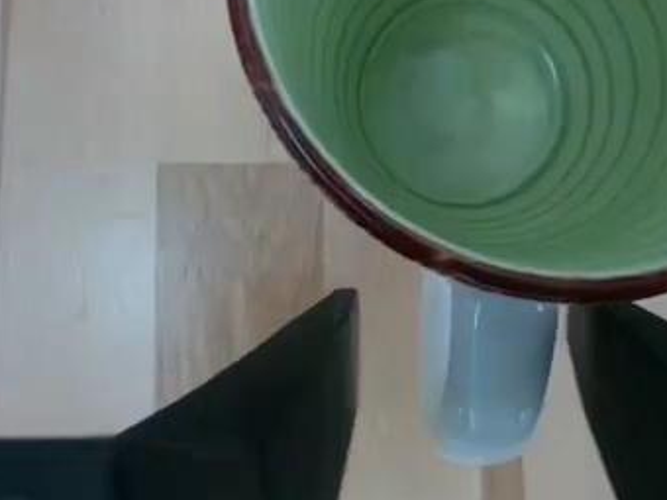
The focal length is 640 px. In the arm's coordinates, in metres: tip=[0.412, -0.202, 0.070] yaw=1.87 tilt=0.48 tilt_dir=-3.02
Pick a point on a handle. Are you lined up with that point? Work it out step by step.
Handle: pixel (489, 332)
Where the gripper would land: (461, 313)
Offset right in the picture ~ 0.003 m
Offset up in the picture ~ -0.003 m
Picture right, in the arm's axes = (cos(yaw), sin(yaw)) = (cos(1.87), sin(1.87)) = (-0.295, 0.956)
Picture up, in the arm's axes = (-sin(yaw), cos(yaw)) = (-0.956, -0.295)
Move = offset right * picture right + offset up * picture up = 0.003 * (-0.295, 0.956) + (-0.003) * (-0.956, -0.295) = (0.002, 0.004) m
Target = tip + move = (0.412, -0.202) + (0.002, 0.004) = (0.414, -0.198) m
Length of the move = sqrt(0.002**2 + 0.004**2) = 0.004 m
Lined up (within 0.02 m)? 0.004 < 0.02, so yes
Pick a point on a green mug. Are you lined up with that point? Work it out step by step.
Green mug: pixel (542, 136)
Where the gripper would land: (461, 313)
Offset right in the picture ~ 0.031 m
Offset up in the picture ~ 0.044 m
Picture right, in the arm's axes = (cos(yaw), sin(yaw)) = (cos(1.87), sin(1.87)) = (-0.295, 0.956)
Picture up, in the arm's axes = (-sin(yaw), cos(yaw)) = (-0.956, -0.295)
Move = offset right * picture right + offset up * picture up = 0.031 * (-0.295, 0.956) + 0.044 * (-0.956, -0.295) = (-0.051, 0.017) m
Target = tip + move = (0.412, -0.202) + (-0.051, 0.017) = (0.361, -0.185) m
Length of the move = sqrt((-0.051)**2 + 0.017**2) = 0.054 m
Lined up (within 0.02 m)? 0.054 >= 0.02, so no
